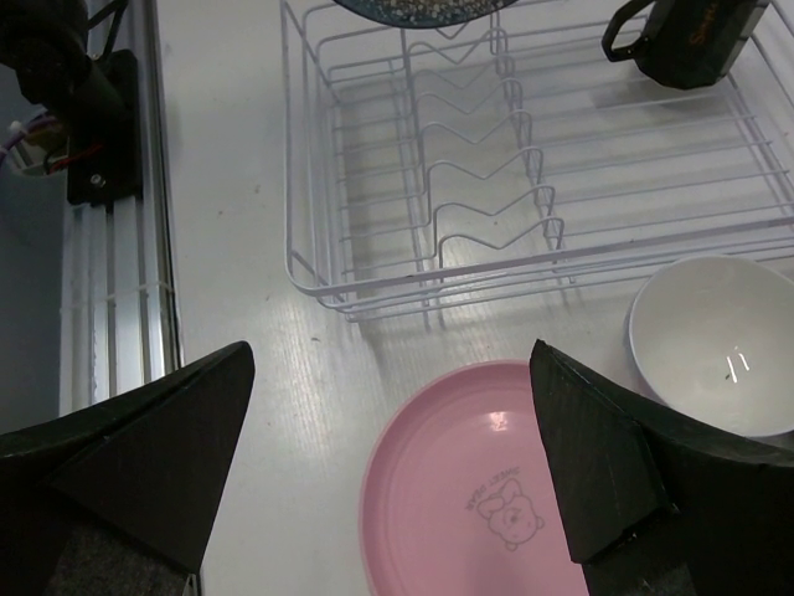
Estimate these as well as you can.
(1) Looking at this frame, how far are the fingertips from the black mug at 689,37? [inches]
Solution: 15.8 in
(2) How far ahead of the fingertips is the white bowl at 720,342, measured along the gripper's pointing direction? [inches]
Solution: 4.5 in
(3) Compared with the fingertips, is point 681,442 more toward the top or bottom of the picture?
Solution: bottom
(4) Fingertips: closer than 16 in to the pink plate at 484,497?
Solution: yes
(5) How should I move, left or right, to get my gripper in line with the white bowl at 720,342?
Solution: right
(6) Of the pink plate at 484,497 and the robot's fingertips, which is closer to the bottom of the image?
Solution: the pink plate at 484,497
